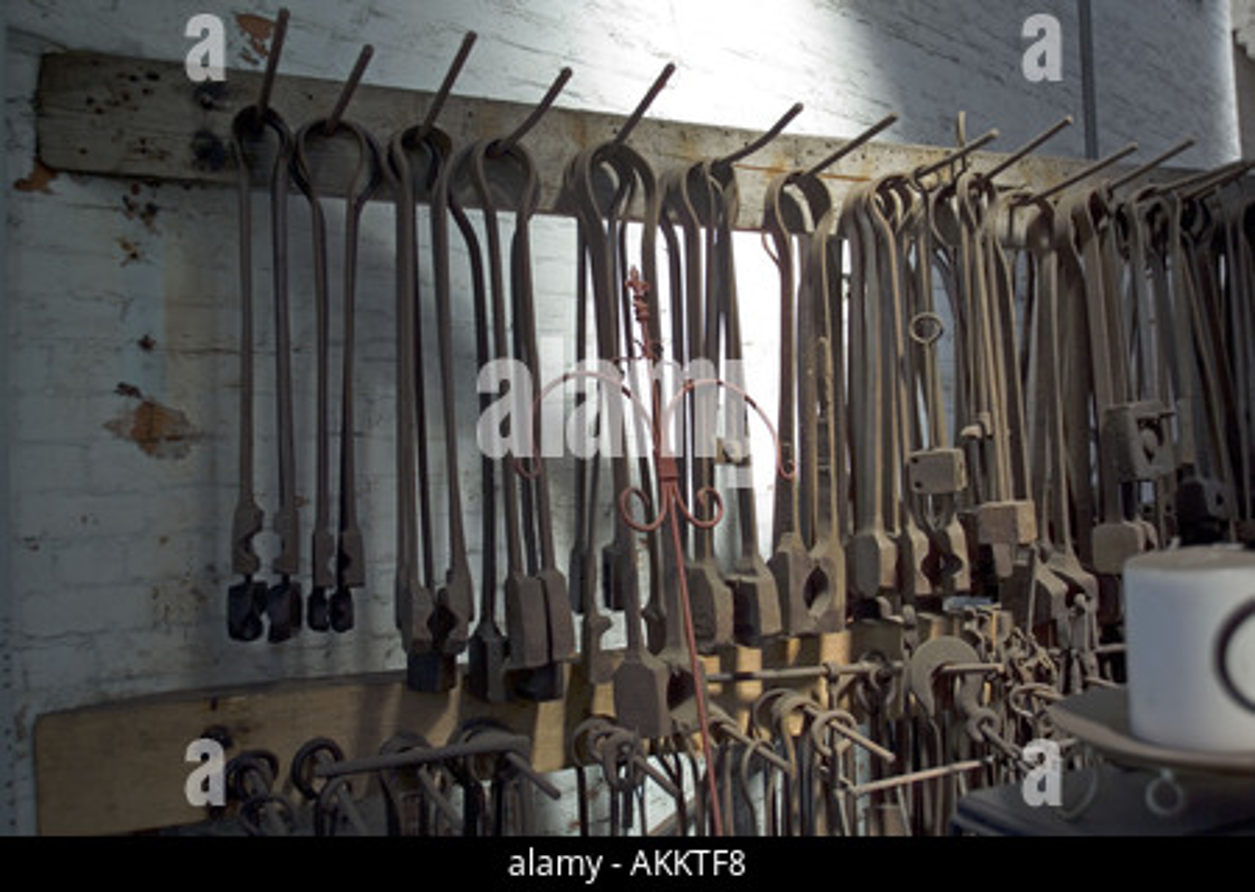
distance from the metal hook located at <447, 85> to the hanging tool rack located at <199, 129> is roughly 0.28 m
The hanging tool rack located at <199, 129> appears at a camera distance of 1.75 m.
